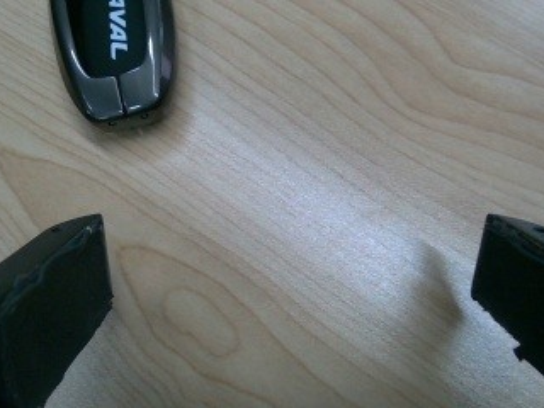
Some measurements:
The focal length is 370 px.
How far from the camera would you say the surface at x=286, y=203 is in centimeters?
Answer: 11.5 centimeters
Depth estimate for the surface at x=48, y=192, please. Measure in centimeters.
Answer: 11.7 centimeters
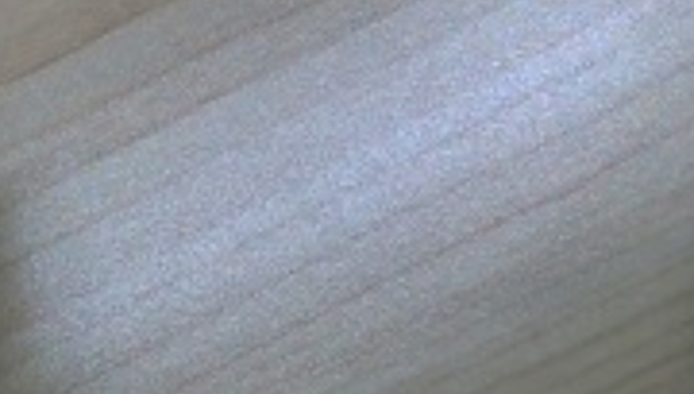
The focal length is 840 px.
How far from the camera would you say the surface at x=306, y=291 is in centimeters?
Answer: 10.6 centimeters
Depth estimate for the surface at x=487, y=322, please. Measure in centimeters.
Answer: 10.6 centimeters
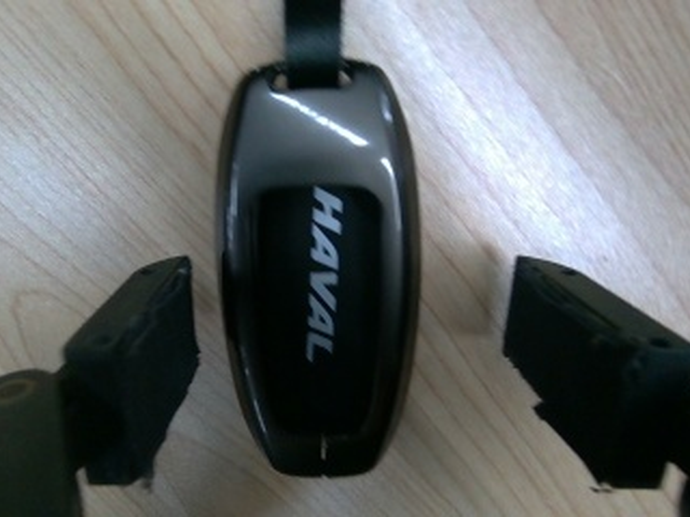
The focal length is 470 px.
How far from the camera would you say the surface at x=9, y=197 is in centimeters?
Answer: 10.5 centimeters
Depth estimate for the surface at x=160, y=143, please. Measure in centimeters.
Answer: 10.3 centimeters
